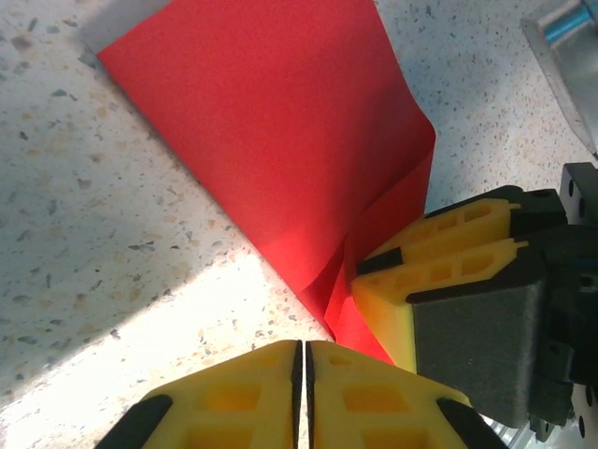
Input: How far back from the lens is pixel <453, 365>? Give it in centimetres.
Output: Somewhere near 11.6 cm.
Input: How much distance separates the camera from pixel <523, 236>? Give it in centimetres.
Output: Roughly 11.4 cm from the viewpoint.
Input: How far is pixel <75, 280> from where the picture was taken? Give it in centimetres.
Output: Roughly 9.5 cm from the viewpoint.
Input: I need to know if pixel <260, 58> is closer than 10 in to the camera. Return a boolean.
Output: true
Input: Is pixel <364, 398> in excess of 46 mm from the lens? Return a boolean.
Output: true
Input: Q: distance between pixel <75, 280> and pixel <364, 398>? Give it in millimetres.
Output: Somewhere around 78 mm.
